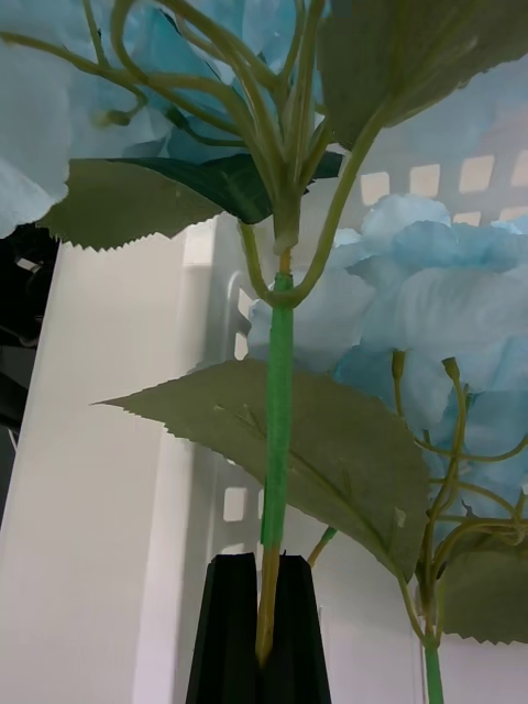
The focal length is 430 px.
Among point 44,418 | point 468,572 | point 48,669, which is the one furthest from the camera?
point 44,418

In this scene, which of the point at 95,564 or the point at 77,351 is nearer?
the point at 95,564

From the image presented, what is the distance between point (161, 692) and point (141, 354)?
0.226m

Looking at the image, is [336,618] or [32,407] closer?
[336,618]

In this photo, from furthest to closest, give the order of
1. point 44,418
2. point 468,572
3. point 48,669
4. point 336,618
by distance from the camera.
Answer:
point 44,418, point 48,669, point 336,618, point 468,572

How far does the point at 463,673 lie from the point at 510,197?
239 mm

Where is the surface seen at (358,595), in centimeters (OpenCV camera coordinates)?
(5.2, 13.1, 23.1)

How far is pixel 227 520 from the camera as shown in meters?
0.192

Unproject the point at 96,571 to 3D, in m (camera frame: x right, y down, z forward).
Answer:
(-0.111, 0.148, 0.288)

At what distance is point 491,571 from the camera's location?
0.626 feet

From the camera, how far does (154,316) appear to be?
34.1 cm

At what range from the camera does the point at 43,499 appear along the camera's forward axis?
317 mm

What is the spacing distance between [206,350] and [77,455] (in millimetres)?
181

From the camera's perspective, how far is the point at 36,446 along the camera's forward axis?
1.097ft

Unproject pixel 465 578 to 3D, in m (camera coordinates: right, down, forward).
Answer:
(0.092, 0.102, 0.193)

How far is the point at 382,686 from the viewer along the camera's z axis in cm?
21.4

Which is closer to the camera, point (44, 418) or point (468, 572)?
point (468, 572)

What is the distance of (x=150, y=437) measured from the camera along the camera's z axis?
0.308 metres

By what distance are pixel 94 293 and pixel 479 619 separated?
0.344 metres

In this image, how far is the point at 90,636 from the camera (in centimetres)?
27.5

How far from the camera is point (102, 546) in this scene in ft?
0.959
